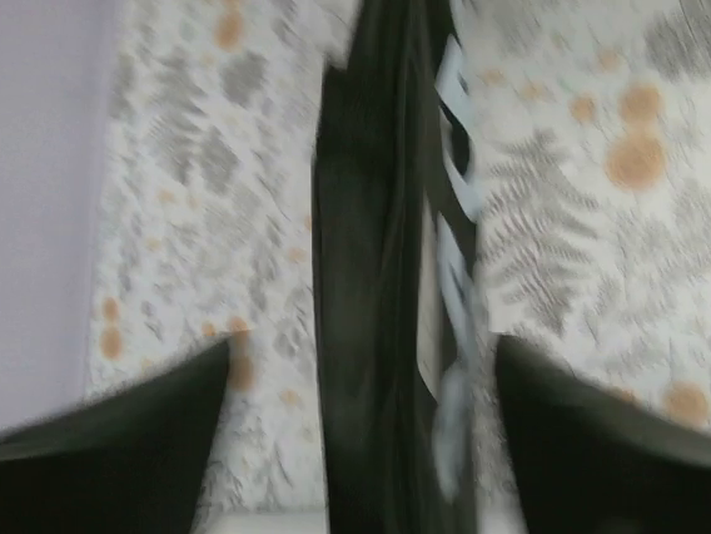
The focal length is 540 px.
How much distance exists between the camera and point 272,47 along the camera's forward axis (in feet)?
1.809

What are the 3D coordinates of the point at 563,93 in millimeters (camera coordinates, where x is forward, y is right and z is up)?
(409, 160, 133)

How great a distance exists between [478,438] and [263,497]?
0.238 m

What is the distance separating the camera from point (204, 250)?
0.587m

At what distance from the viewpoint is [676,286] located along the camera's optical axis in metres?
0.366

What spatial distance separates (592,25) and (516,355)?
368mm

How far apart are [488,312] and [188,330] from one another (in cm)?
33.5

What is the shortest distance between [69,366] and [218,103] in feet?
1.250

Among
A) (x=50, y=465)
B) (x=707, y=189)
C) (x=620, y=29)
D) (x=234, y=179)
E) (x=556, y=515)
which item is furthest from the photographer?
(x=234, y=179)

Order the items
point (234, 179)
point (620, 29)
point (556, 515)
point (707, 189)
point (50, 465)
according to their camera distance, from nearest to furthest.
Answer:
1. point (50, 465)
2. point (556, 515)
3. point (707, 189)
4. point (620, 29)
5. point (234, 179)

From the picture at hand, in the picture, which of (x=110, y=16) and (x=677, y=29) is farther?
(x=110, y=16)

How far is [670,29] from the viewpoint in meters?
0.375

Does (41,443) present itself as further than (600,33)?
No

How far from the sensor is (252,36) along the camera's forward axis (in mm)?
564

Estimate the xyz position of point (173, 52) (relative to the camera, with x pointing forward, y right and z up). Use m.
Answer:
(0.622, -0.206, 0.243)

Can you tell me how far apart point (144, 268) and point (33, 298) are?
135 millimetres

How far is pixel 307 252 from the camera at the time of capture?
1.707 ft

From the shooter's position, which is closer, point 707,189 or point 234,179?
point 707,189

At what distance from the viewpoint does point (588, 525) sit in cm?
8.3

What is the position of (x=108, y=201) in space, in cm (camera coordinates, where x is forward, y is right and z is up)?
(66.9, -30.2, 8.0)

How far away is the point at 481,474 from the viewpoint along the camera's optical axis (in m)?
0.428

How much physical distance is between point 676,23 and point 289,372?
42.8cm

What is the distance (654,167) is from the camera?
14.82 inches
